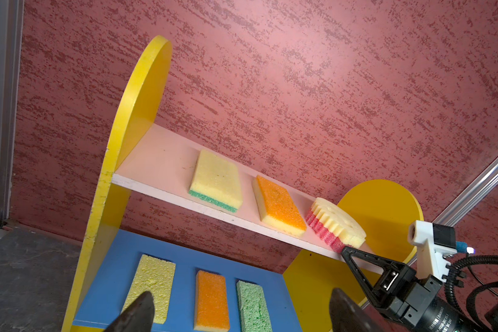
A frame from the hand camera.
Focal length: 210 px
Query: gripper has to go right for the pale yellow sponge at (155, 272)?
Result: no
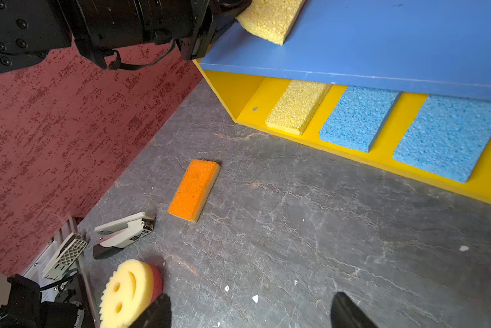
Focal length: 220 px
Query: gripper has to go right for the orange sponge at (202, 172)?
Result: no
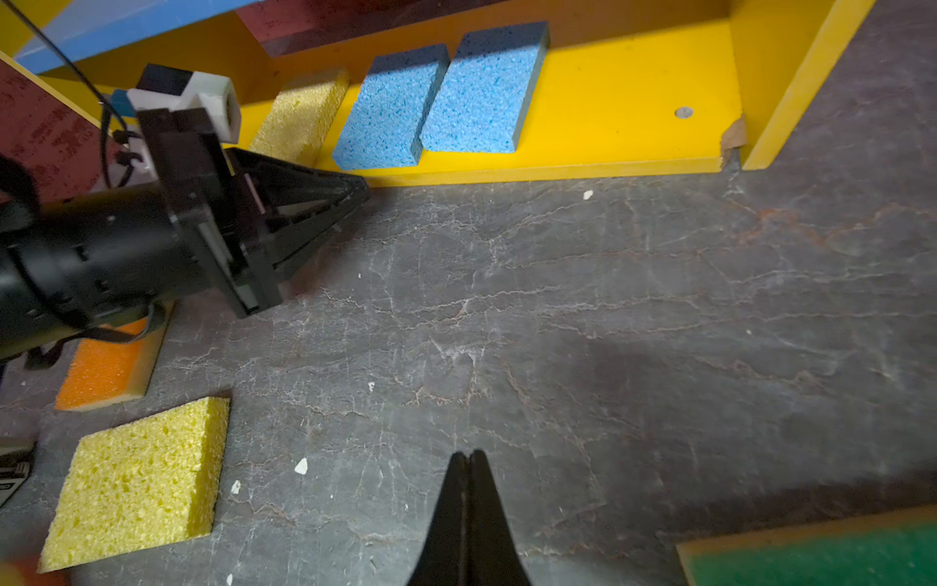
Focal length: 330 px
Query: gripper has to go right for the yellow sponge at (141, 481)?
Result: no
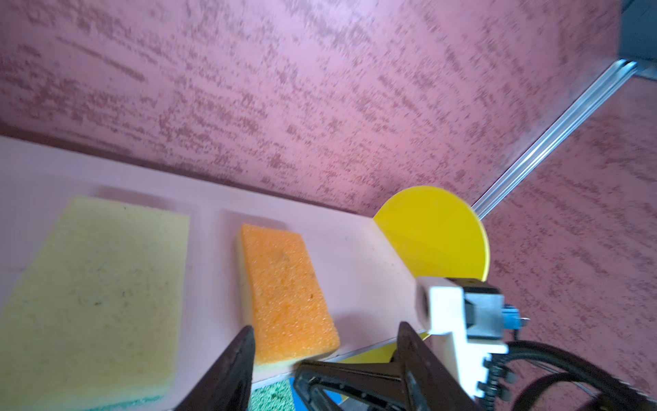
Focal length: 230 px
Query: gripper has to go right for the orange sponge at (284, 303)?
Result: no
